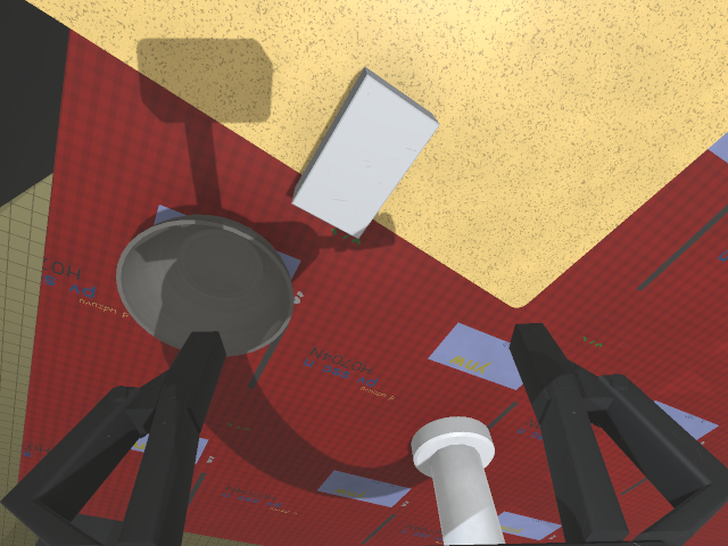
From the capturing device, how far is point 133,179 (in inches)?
11.25

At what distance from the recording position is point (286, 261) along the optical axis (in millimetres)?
329

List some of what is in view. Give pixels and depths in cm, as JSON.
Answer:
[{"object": "block", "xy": [364, 155], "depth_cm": 25.2}, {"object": "bowl", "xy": [206, 282], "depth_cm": 33.2}]

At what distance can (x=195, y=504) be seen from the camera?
532 millimetres

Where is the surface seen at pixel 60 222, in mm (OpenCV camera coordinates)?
(-219, -37, 302)

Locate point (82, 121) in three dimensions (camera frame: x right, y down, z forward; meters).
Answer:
(-0.177, -0.096, 0.263)

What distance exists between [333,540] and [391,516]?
10.4 centimetres

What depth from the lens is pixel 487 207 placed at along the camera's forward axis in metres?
0.308

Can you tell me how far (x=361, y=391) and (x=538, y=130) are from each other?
0.285 metres

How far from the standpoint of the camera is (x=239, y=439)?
45.8cm

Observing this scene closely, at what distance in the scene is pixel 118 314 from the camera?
0.352 metres

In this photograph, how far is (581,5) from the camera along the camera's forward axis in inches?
9.34

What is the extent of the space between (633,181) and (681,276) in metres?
0.117

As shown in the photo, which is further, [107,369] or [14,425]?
[14,425]

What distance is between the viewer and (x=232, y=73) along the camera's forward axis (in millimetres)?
249

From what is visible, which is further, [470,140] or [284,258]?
[284,258]

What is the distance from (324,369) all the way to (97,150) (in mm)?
254

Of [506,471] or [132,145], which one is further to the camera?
[506,471]
